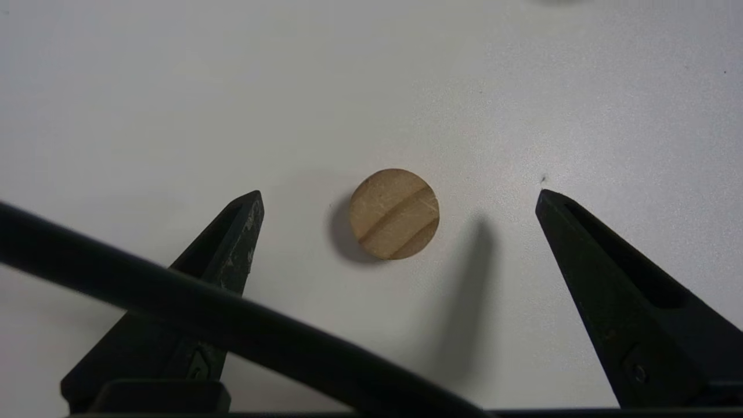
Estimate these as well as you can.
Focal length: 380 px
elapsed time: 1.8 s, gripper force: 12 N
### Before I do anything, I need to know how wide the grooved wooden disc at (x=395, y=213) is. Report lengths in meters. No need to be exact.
0.03m

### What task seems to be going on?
The gripper seems to be lining up to grasp a small round wooden piece.

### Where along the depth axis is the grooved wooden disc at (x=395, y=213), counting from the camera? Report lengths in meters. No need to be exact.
0.13m

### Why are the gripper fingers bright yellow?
They aren't; they're black.

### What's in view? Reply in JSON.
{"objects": ["round wooden piece", "two black gripper fingers", "black cable", "white surface"]}

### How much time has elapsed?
The elapsed time is 1.8 s.

